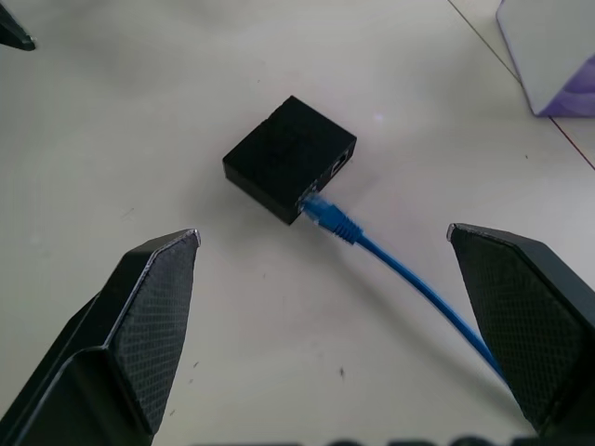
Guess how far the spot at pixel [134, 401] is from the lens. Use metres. It's about 0.063 m away.
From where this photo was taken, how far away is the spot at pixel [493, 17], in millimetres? Approximately 274 mm.
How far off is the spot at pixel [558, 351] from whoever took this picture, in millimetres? Around 62 mm.
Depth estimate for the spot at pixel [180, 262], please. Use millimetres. Approximately 89 mm.
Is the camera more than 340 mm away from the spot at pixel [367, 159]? no
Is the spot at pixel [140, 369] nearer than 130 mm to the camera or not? yes
